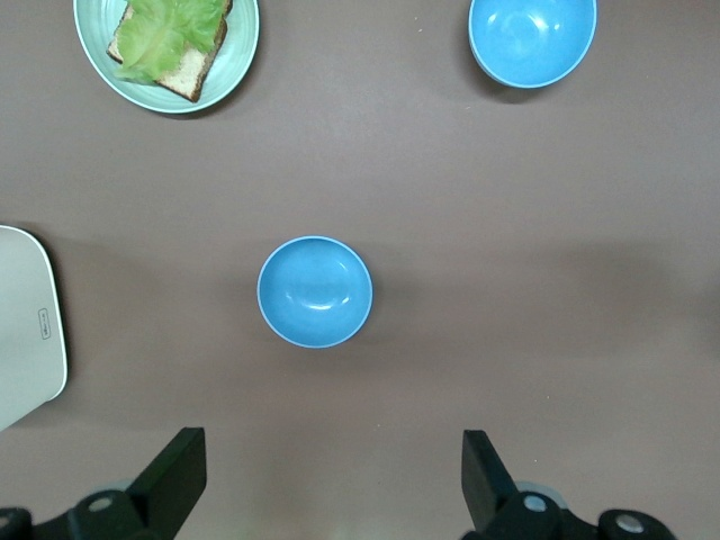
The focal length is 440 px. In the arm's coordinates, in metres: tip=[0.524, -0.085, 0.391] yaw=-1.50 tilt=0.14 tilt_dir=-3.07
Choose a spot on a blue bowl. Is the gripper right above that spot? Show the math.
Blue bowl: at (313, 281)
Spot straight below the gripper: (354, 257)
Error right in the picture ≈ -0.053 m
Error up in the picture ≈ -0.035 m
Picture right, in the arm's axes = (cos(yaw), sin(yaw)) = (cos(-1.50), sin(-1.50)) = (0.071, -0.997)
Picture up, in the arm's axes = (-sin(yaw), cos(yaw)) = (0.997, 0.071)
Move = error right × picture right + error up × picture up = -0.053 × (0.071, -0.997) + (-0.035) × (0.997, 0.071) = (-0.039, 0.050) m
Target = tip + move = (0.524, -0.085) + (-0.039, 0.050) = (0.485, -0.035) m
Length of the move = √((-0.039)² + 0.050²) = 0.063 m
Lined up (within 0.02 m)? 0.063 ≥ 0.02, so no
